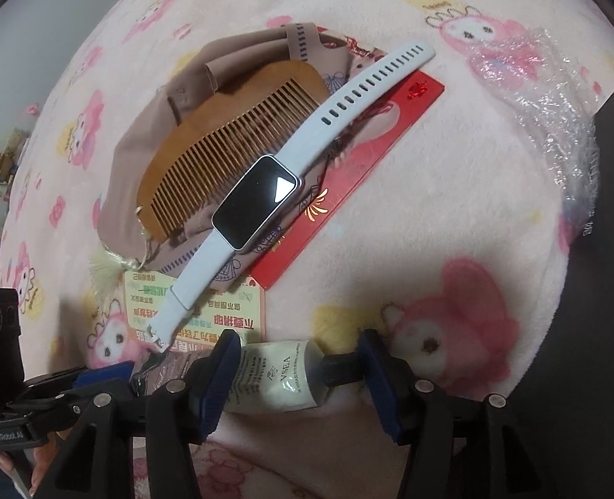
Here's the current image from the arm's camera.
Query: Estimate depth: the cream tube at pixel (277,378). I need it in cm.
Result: roughly 9.7 centimeters
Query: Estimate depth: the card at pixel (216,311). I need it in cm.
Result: roughly 12.4 centimeters
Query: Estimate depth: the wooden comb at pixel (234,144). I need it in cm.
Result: roughly 11.2 centimeters
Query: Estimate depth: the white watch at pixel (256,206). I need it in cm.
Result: roughly 10.9 centimeters
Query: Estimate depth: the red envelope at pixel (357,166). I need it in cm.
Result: roughly 10.7 centimeters
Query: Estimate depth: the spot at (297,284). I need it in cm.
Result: roughly 11.4 centimeters
